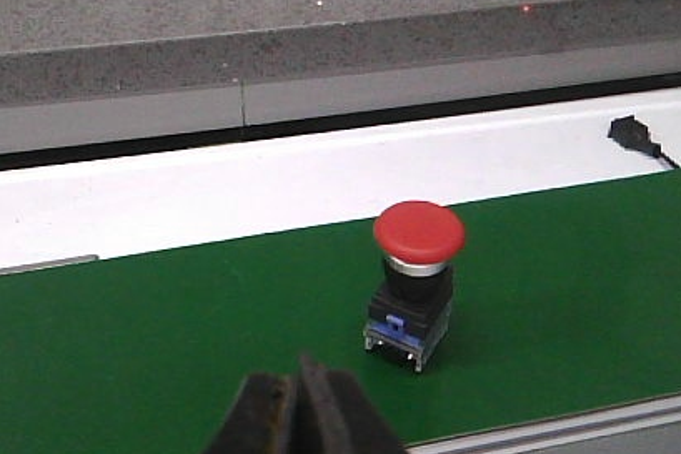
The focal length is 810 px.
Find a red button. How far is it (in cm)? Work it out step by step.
Position in the image: (422, 233)
Edges: (375, 232), (465, 232)
Apparent size = 465 - 375 = 90 px
Real size ~ 3.8 cm
Depth = focal length * real size / apparent size = 810 * 3.8 / 90 = 34.2 cm
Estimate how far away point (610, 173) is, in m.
0.597
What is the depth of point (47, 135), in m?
0.612
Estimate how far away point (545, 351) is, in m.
0.390
